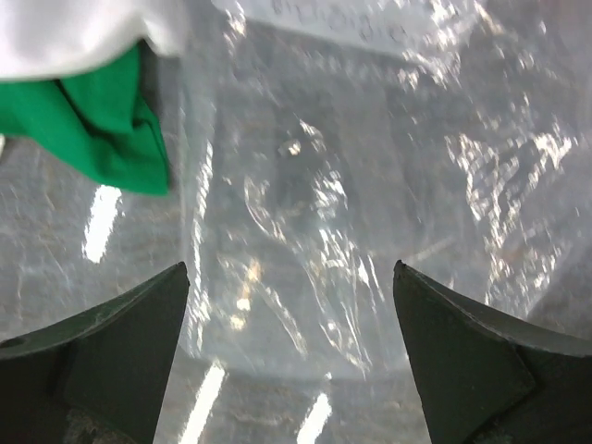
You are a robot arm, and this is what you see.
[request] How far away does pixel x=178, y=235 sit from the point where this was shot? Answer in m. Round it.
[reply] 0.23 metres
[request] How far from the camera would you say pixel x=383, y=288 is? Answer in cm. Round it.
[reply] 25 centimetres
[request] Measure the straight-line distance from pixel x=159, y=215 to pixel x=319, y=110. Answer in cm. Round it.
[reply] 11 centimetres
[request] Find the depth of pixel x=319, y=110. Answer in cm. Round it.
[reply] 21 centimetres
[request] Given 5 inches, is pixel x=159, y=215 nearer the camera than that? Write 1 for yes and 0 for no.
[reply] 0
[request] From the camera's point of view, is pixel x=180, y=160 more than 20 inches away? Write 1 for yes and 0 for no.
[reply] 0
